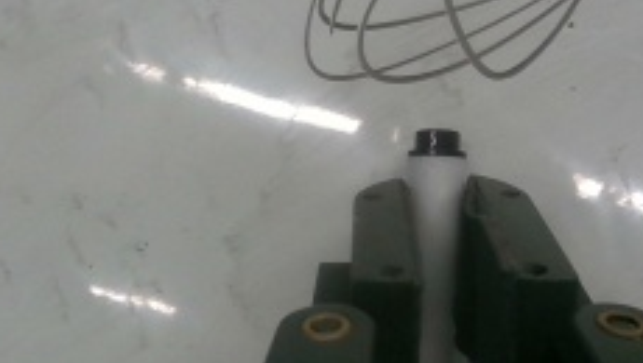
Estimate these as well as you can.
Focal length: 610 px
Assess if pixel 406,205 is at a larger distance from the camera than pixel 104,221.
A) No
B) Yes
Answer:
A
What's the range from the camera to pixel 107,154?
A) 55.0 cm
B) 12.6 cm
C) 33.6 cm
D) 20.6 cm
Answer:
B
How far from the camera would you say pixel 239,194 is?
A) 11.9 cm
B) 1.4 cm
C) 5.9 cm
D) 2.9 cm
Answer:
A
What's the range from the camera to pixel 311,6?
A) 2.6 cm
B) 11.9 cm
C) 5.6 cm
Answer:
B
